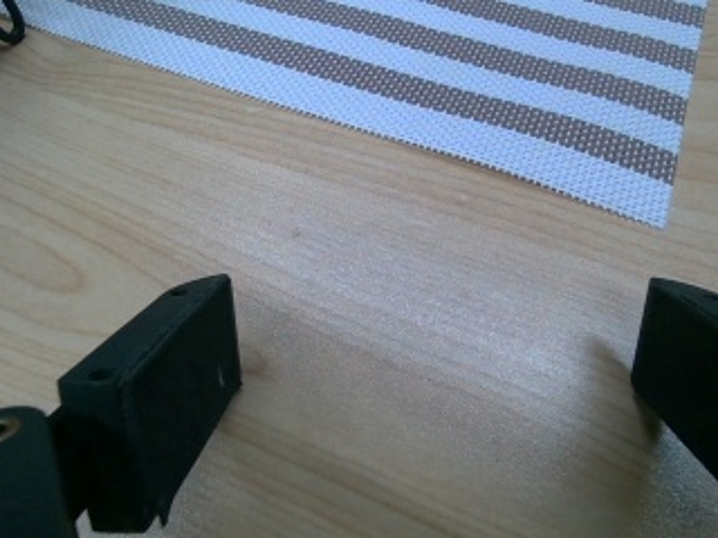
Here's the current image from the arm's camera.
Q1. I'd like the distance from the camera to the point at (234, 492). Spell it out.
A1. Nine centimetres.

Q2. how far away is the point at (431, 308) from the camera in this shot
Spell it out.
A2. Eleven centimetres.

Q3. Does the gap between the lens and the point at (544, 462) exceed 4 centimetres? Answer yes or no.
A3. Yes.

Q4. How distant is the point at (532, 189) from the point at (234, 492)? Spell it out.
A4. Ten centimetres.

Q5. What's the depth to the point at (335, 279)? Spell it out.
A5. Eleven centimetres.

